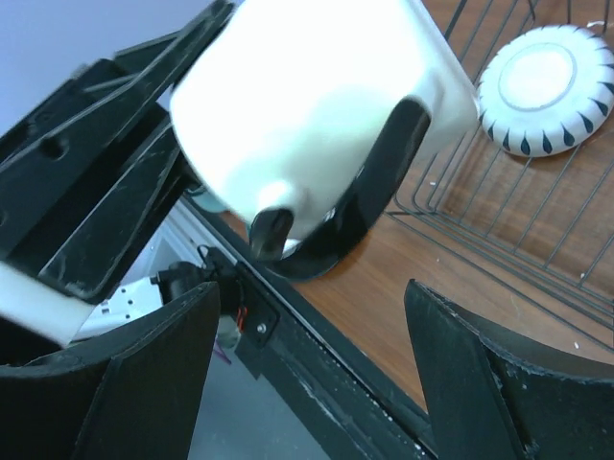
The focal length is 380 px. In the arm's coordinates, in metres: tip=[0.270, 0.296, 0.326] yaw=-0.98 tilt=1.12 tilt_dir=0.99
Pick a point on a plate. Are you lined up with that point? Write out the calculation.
Plate: at (547, 86)
Spot straight below the gripper: (499, 277)
Offset right in the picture ≈ 0.062 m
Offset up in the picture ≈ 0.155 m
Picture right, in the arm's axes = (cos(yaw), sin(yaw)) = (cos(-0.98), sin(-0.98)) = (0.557, -0.830)
Picture up, in the arm's axes = (-sin(yaw), cos(yaw)) = (0.830, 0.557)
Move = offset right × picture right + offset up × picture up = 0.062 × (0.557, -0.830) + 0.155 × (0.830, 0.557) = (0.163, 0.035) m
New position = tip + move = (0.270, 0.296) + (0.163, 0.035) = (0.433, 0.331) m
Distance to move = √(0.163² + 0.035²) = 0.167 m
Lined up (within 0.02 m)? 0.167 ≥ 0.02, so no
